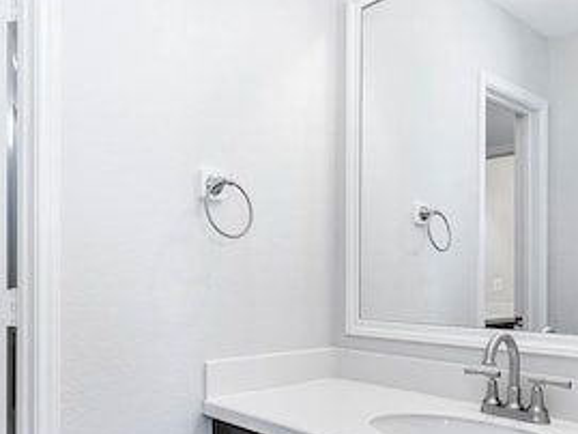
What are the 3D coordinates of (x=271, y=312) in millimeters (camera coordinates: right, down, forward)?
(-65, 308, 1700)

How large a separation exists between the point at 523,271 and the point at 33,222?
128 cm

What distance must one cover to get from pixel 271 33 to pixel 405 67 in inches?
17.2

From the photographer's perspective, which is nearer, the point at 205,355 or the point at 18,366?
the point at 18,366

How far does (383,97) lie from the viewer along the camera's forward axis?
191 centimetres

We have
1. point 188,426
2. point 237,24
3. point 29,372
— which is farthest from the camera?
point 237,24

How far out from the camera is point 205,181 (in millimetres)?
1532

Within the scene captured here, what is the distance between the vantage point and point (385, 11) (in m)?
1.92

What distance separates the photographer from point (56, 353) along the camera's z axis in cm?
118

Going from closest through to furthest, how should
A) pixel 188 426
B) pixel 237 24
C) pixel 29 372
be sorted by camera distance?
pixel 29 372
pixel 188 426
pixel 237 24

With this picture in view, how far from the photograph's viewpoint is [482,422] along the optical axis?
1390 millimetres

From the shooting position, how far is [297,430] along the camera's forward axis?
121cm

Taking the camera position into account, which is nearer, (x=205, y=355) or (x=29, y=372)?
(x=29, y=372)

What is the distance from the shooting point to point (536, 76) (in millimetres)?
1620

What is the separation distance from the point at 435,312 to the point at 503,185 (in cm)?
41

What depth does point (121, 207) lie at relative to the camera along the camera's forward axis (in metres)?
1.35

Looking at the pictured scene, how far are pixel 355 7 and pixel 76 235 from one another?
124 cm

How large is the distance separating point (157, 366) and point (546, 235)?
1084 millimetres

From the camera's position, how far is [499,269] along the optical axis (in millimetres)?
1641

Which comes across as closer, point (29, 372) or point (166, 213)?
point (29, 372)

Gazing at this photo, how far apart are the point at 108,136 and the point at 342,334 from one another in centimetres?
103

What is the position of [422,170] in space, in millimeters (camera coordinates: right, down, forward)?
(399, -129, 1849)

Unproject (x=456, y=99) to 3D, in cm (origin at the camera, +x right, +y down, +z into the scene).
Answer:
(48, -33, 180)
